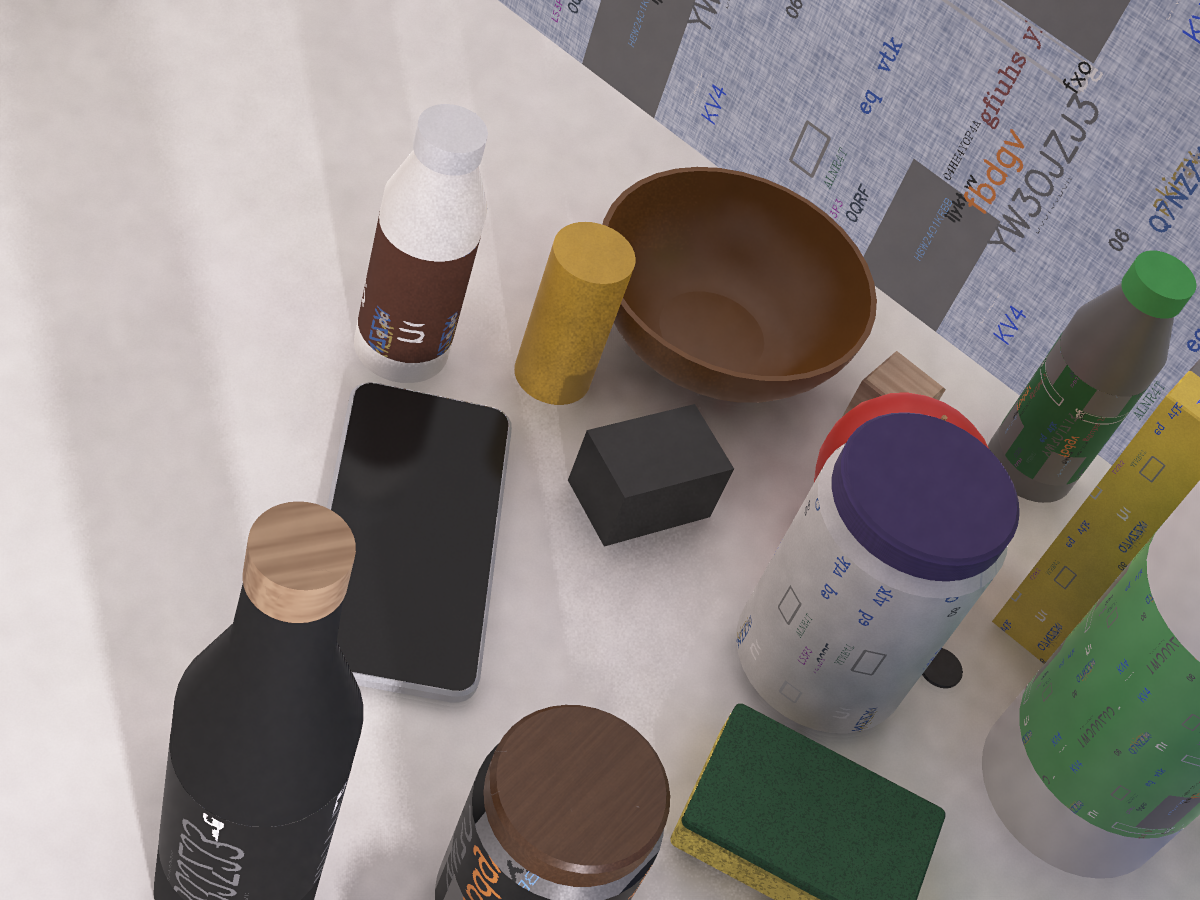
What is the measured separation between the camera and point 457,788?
715mm

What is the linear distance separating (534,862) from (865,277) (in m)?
0.40

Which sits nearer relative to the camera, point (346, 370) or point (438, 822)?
point (438, 822)

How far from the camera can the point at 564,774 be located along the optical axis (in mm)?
612

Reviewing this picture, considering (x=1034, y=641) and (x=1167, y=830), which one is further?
(x=1034, y=641)

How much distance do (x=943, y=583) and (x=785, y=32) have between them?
2.182 ft

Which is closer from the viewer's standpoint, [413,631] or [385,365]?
[413,631]

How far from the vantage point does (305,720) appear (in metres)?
0.53

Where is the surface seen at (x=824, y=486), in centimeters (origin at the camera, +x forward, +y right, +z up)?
(70.4, 9.0, -1.5)

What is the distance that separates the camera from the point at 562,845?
1.953 ft

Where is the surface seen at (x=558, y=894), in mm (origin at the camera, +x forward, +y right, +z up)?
(604, -14, -153)

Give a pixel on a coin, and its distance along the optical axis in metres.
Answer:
(944, 670), 0.809 metres

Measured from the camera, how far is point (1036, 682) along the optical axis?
75.0 centimetres

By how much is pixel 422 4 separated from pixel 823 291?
298mm

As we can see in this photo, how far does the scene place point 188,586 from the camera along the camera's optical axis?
0.74 m

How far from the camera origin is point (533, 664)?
760mm

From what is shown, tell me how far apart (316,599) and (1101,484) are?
39.3cm

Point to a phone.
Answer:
(419, 537)

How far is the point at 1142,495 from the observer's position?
738 millimetres
